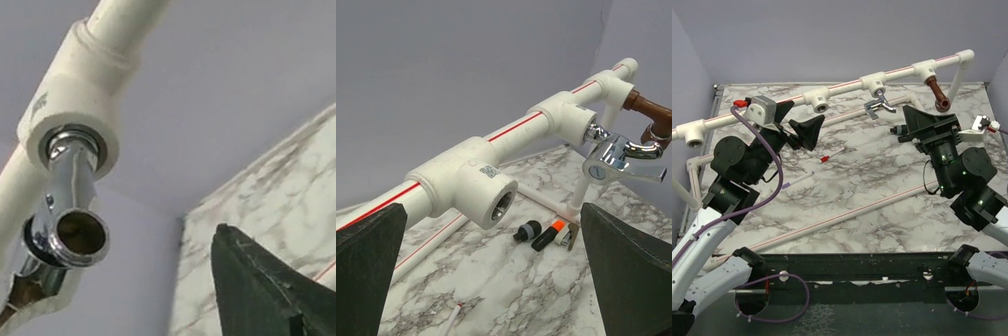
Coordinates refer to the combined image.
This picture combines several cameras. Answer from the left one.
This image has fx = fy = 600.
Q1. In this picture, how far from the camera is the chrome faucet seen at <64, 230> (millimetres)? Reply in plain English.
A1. That's 195 millimeters.

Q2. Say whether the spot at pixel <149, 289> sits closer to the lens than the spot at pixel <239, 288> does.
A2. no

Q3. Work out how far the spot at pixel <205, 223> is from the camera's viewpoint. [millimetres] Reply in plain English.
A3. That's 959 millimeters.

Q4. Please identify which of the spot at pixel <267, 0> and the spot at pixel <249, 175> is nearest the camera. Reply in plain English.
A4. The spot at pixel <267, 0>.

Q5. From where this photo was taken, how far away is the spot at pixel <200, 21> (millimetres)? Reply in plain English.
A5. 713 millimeters.

